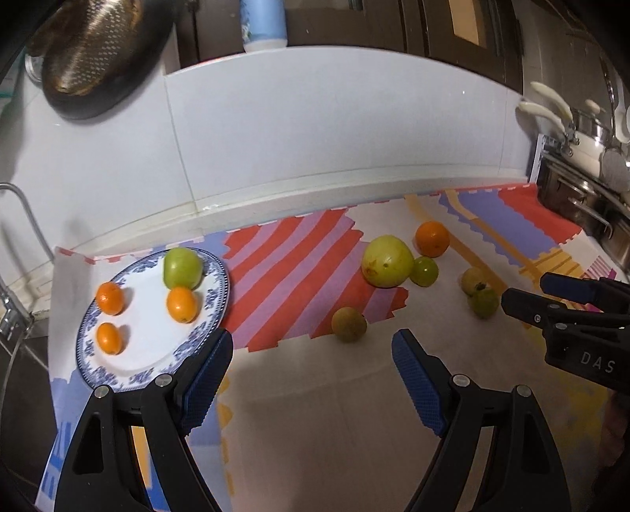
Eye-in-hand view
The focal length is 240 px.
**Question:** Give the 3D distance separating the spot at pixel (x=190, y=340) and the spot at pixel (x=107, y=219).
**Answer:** 267 millimetres

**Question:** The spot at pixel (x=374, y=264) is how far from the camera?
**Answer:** 208 millimetres

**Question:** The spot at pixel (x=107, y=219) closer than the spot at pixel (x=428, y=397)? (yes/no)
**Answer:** no

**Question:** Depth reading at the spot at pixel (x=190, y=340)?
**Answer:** 186 millimetres

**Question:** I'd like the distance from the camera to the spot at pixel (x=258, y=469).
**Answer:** 113 millimetres

